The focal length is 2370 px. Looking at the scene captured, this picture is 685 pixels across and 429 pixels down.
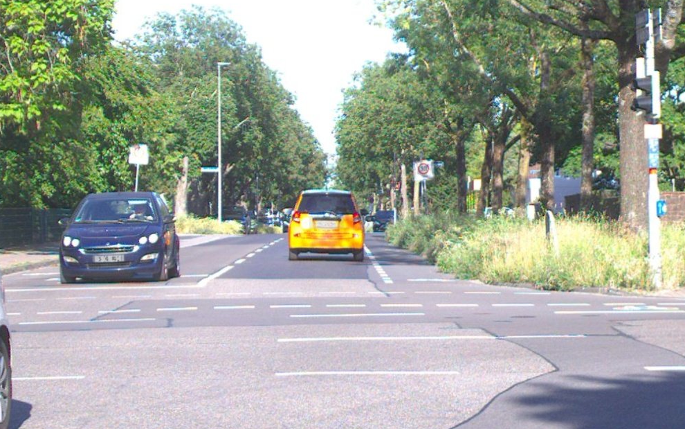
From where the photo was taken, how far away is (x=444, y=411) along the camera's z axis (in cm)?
1540

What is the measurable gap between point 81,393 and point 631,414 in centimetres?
420

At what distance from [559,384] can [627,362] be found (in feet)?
7.78

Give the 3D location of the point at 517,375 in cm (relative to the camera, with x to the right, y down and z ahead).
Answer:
(137, 125, 1856)

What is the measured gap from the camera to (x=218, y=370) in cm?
1916

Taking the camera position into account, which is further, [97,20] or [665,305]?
[97,20]

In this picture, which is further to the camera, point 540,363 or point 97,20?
point 97,20

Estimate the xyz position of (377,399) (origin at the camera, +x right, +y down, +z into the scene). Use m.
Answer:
(0.24, 1.25, 16.17)

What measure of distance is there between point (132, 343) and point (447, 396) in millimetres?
6902

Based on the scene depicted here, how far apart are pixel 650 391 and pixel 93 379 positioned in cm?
447

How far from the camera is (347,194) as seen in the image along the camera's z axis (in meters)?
52.0

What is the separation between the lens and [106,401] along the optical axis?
16.4 meters

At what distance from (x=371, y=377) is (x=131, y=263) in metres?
19.2

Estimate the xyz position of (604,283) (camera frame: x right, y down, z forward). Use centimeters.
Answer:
(369, 95, 3333)

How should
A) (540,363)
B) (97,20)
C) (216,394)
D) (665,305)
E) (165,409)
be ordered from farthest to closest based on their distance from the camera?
(97,20) → (665,305) → (540,363) → (216,394) → (165,409)

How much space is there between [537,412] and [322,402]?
1639 millimetres

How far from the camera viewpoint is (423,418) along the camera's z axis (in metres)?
15.0

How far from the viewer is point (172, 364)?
65.0 ft

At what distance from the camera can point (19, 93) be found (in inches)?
2098

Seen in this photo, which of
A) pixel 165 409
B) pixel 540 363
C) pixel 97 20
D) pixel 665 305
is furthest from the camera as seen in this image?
pixel 97 20

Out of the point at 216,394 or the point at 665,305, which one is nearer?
the point at 216,394

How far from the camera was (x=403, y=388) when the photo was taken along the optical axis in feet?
56.4

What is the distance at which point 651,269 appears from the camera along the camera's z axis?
3312cm
